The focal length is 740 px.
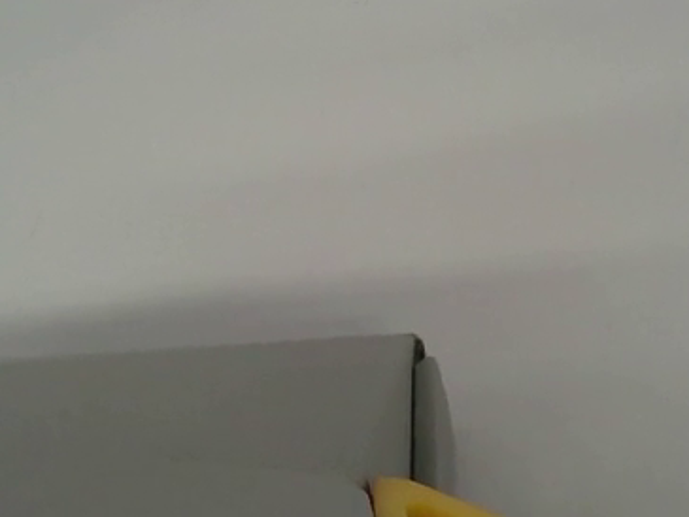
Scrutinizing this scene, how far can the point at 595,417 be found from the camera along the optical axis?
19.5cm

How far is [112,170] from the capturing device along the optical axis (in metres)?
0.29

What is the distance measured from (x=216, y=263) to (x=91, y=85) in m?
0.13

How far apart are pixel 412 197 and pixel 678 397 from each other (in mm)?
106

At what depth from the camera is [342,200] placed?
0.26 m

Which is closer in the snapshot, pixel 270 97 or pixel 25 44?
pixel 270 97

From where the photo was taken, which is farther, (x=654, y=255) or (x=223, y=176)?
(x=223, y=176)

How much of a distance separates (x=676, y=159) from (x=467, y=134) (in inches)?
2.82

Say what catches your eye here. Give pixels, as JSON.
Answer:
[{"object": "paper box", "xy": [85, 434]}]

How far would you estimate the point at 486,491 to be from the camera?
7.42 inches

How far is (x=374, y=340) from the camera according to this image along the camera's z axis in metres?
0.22

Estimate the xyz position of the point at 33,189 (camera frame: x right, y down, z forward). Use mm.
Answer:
(-125, -28, 296)

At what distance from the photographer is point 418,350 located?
21.7cm

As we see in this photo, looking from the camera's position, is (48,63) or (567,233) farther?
(48,63)

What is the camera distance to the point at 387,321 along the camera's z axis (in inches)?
8.88

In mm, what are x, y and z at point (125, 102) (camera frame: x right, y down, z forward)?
(-95, -68, 320)

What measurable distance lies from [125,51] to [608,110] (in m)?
0.22

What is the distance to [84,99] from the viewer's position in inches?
12.91
